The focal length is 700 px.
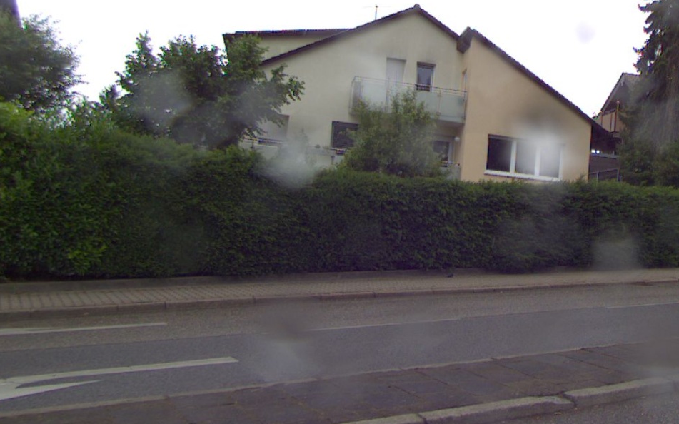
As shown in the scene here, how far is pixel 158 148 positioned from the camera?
1373 cm

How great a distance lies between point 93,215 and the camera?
13156 mm

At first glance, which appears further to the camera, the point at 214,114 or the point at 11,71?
the point at 214,114

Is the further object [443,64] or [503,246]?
[443,64]

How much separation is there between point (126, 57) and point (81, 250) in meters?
13.6

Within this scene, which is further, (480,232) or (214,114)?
(214,114)

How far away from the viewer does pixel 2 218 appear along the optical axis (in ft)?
41.3

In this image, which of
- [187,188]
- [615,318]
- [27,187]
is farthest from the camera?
[187,188]

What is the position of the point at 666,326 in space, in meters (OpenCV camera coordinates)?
(4.38, 1.48, 8.97)

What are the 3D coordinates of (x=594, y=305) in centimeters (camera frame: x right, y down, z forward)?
(416, 147, 1107)

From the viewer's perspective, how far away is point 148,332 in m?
13.6

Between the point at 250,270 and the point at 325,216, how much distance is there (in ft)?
6.07

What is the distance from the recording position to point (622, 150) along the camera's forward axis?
97.1 feet

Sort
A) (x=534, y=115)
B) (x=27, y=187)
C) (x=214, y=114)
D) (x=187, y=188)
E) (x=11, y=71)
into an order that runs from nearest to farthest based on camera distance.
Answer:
(x=27, y=187) → (x=187, y=188) → (x=11, y=71) → (x=214, y=114) → (x=534, y=115)

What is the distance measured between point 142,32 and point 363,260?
43.1ft

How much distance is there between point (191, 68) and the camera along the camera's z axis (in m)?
23.9

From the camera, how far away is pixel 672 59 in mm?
28025

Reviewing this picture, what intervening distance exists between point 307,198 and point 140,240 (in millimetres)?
3359

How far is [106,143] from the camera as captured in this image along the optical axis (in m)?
13.4

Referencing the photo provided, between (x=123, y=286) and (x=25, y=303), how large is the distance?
202cm

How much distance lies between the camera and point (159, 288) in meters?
13.1

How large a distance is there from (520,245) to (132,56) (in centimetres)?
1494

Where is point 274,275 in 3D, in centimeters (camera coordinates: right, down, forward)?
(-130, 124, 1472)
